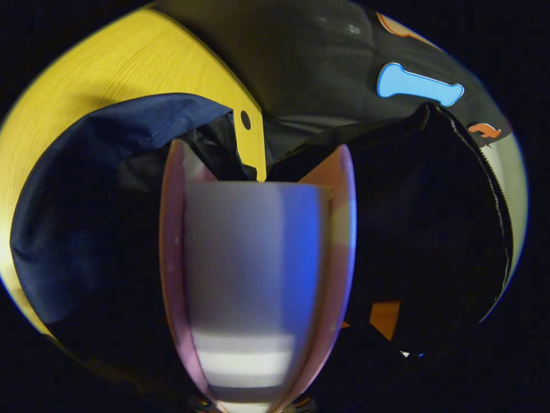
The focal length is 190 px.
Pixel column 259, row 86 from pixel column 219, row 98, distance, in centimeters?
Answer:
15.7 centimeters.
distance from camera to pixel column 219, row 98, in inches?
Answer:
10.3 inches.
